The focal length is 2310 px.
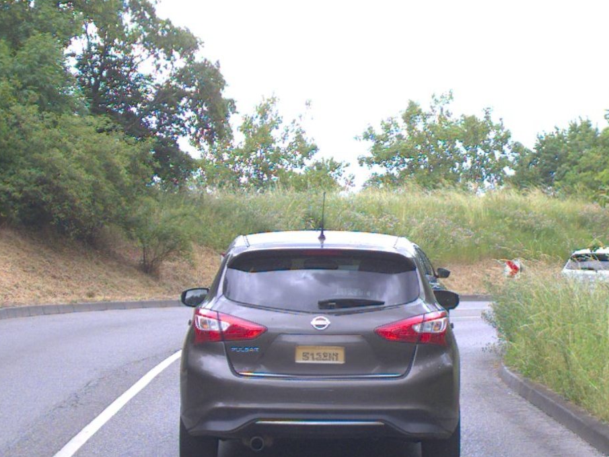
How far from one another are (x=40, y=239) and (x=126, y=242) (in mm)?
4283

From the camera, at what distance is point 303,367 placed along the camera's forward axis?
13.6 m

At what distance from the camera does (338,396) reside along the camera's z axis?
13527 millimetres

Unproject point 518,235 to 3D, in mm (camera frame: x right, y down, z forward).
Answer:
(6328, 198, 68242)

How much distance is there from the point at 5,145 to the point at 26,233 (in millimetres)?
1884

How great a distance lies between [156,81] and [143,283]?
12.1m

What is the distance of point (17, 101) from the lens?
4808 centimetres

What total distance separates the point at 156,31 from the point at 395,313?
4187 centimetres

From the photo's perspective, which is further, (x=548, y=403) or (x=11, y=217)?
(x=11, y=217)

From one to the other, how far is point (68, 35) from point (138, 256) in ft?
17.3

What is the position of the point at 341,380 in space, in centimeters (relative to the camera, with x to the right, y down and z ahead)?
(22, 89, 1361)

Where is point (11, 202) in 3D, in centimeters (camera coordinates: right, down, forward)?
(-612, -54, 4823)

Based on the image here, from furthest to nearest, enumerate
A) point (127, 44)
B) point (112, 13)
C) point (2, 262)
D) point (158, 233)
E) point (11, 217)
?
point (127, 44) > point (112, 13) > point (158, 233) > point (11, 217) > point (2, 262)

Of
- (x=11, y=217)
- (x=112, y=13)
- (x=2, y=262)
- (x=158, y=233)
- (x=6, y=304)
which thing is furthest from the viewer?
(x=112, y=13)

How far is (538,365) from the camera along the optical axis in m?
23.5

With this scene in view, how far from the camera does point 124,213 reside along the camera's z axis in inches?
2008

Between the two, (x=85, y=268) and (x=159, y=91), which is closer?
(x=85, y=268)

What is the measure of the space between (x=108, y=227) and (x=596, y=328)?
32284 mm

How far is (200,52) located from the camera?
61477 millimetres

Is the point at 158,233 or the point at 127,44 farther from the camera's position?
the point at 127,44

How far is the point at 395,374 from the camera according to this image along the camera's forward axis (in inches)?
536

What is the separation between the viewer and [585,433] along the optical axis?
17.7 meters

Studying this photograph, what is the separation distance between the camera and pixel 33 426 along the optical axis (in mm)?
17490
